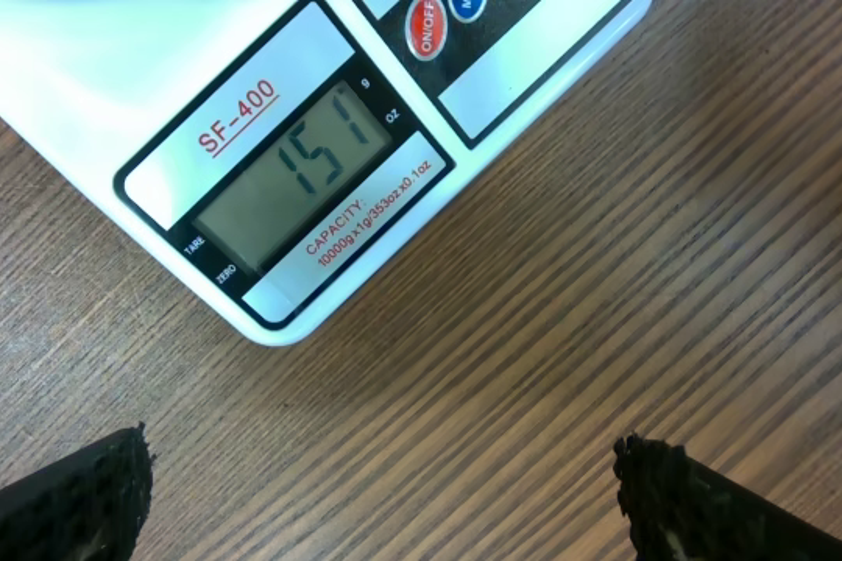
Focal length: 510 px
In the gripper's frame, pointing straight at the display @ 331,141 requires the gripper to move up.
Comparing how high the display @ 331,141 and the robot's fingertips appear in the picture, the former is higher.
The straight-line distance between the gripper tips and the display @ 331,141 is 0.079 m.
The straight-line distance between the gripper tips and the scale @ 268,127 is 0.083 m.
